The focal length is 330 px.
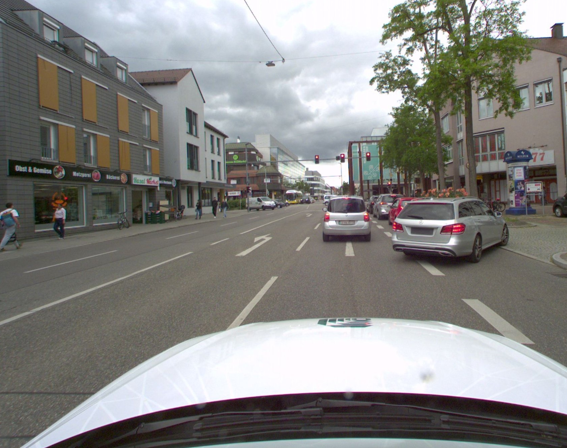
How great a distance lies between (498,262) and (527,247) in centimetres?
262

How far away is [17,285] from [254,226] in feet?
36.7

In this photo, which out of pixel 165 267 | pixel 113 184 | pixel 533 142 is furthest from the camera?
pixel 533 142

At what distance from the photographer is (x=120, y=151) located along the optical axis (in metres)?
21.8

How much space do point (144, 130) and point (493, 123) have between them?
98.3 ft

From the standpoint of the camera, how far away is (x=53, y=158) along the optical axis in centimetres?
1762

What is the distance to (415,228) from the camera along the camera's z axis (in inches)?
269

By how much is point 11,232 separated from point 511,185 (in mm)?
24963

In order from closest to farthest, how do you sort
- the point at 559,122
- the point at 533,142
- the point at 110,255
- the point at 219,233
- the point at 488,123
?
the point at 110,255 < the point at 219,233 < the point at 559,122 < the point at 533,142 < the point at 488,123

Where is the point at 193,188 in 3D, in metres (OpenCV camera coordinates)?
(-9.42, -3.97, 37.69)

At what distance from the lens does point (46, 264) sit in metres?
9.75

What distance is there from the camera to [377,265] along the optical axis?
6.95 metres

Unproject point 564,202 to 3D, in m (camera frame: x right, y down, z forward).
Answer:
(15.34, -1.09, 15.31)

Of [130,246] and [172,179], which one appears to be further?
[172,179]

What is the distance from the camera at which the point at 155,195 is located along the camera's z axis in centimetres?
2566

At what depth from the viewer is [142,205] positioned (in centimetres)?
2544

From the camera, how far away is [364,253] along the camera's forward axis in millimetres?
8504

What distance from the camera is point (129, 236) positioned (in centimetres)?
1742

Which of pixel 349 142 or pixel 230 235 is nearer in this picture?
pixel 230 235

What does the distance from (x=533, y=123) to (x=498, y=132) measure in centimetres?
310

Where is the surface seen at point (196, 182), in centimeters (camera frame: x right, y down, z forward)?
(-820, -418, 3419)

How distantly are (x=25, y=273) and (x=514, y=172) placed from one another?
75.7 ft

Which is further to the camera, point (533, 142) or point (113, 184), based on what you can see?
point (533, 142)
